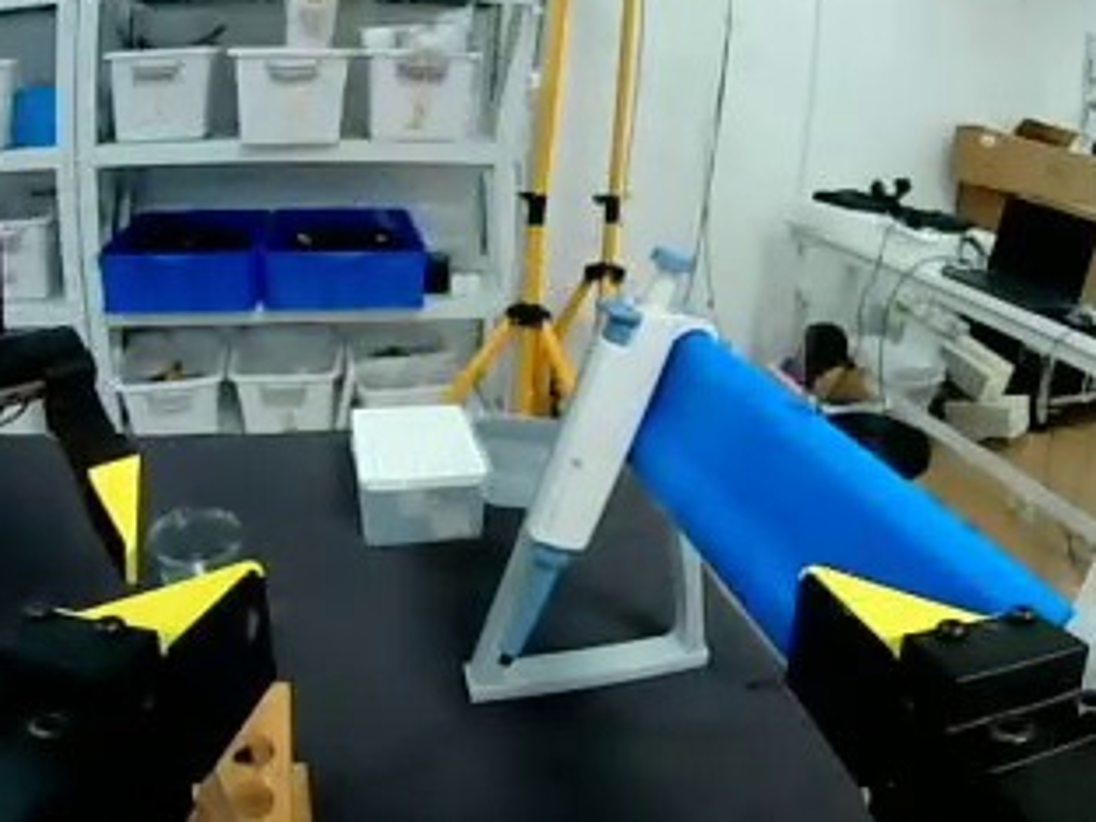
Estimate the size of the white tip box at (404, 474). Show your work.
Actual size ~ 10.4 cm
Endpoints: (358, 479), (487, 467)
Size in the image = sqrt((487 - 358)**2 + (479 - 467)**2) = 130 px
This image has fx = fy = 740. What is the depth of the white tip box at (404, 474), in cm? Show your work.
Distance = focal length * actual size / size in the image = 740 * 10.4 / 130 = 59.2 cm
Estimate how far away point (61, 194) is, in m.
1.572
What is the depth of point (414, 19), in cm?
203.2
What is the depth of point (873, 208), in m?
2.211
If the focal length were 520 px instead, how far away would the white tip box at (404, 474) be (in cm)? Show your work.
Distance = focal length * actual size / size in the image = 520 * 10.4 / 130 = 41.6 cm
